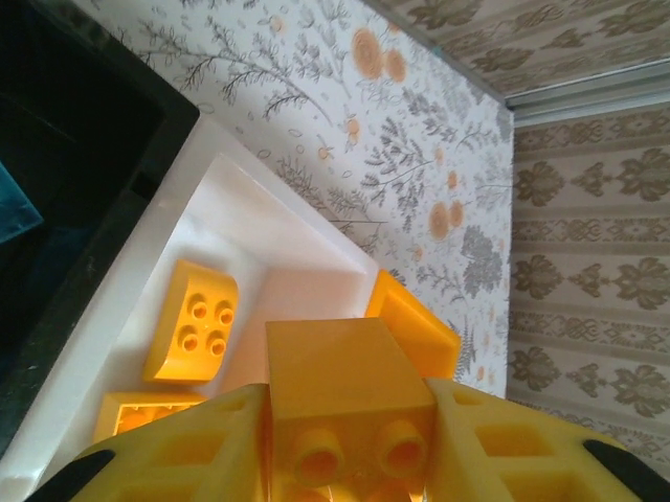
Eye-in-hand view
If the camera fired its flash, would the orange-yellow brick seen at column 352, row 403 catch less of that light than the orange-yellow lego seen at column 192, row 335? Answer: no
Spin the picture a full turn in its own plane. Which side of the orange-yellow brick seen at column 352, row 403 is the orange-yellow lego seen at column 192, row 335 on then, left or right? Answer: left
If the orange-yellow brick seen at column 352, row 403 should be pushed toward the orange-yellow lego seen at column 192, row 335, do the fingers go on its right or left side in the camera image? Answer: right
